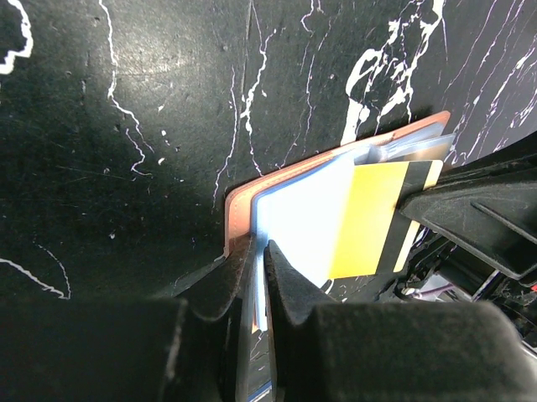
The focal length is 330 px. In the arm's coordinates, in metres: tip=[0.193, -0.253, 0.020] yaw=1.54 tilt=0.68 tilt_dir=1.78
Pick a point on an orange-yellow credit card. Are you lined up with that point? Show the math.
Orange-yellow credit card: pixel (369, 218)
Going straight down, the gripper lands at: (250, 237)
Offset right in the picture ≈ 0.068 m
Offset up in the picture ≈ -0.014 m (measured in the arm's xy plane; from this camera angle, the point appears above the landing spot)
Picture right, in the arm's axes = (cos(yaw), sin(yaw)) = (cos(1.54), sin(1.54)) = (0.031, 1.000)
Picture up, in the arm's axes = (-sin(yaw), cos(yaw)) = (-1.000, 0.031)
Move = offset right * picture right + offset up * picture up = 0.068 * (0.031, 1.000) + (-0.014) * (-1.000, 0.031) = (0.016, 0.068) m
New position = tip + move = (0.193, -0.253) + (0.016, 0.068) = (0.209, -0.185) m
Length of the move = sqrt(0.016^2 + 0.068^2) = 0.070 m
Lined up (within 0.02 m)? 0.070 >= 0.02, so no
